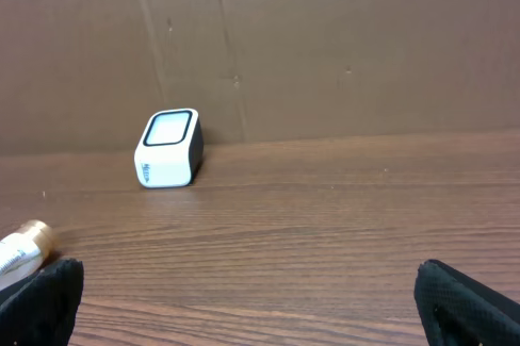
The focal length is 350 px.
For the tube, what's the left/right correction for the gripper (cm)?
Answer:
25.1 left
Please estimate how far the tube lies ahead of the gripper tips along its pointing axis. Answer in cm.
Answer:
21.8
